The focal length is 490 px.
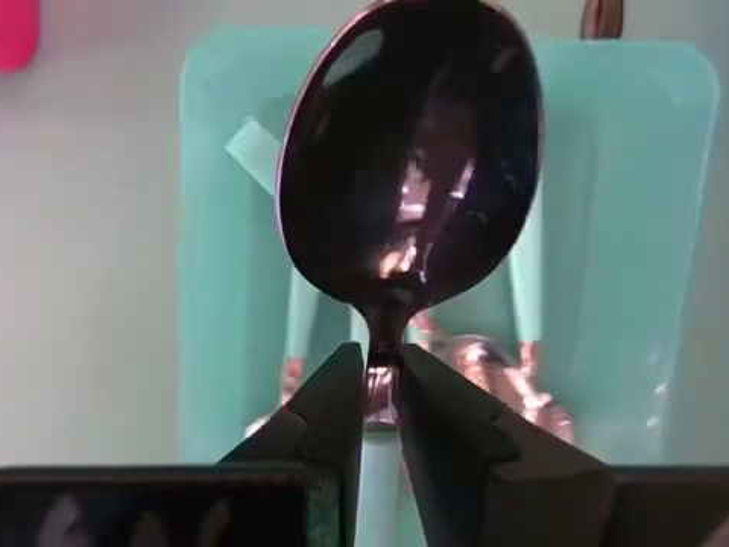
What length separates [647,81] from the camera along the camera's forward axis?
9.43 inches

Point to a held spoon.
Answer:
(410, 158)

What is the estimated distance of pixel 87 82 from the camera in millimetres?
244

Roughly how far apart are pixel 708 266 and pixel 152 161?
0.933 ft

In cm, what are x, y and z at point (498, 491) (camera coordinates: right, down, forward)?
(1.5, 2.5, 5.6)

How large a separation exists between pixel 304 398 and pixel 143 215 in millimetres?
213

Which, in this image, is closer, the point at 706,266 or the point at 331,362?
the point at 331,362

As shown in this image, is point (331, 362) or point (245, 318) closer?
point (331, 362)

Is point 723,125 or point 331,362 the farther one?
point 723,125

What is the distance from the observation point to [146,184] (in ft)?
0.822

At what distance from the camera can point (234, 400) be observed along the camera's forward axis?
0.868 ft

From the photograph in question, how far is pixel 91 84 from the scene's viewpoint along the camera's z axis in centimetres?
24.4

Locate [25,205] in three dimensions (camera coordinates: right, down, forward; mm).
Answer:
(-183, -36, 252)

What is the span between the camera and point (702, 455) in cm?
26.3

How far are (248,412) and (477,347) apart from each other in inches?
5.01

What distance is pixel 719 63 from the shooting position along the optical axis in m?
0.238

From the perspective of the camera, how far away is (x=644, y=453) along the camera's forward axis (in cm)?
26.4

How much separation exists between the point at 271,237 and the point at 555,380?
165 mm
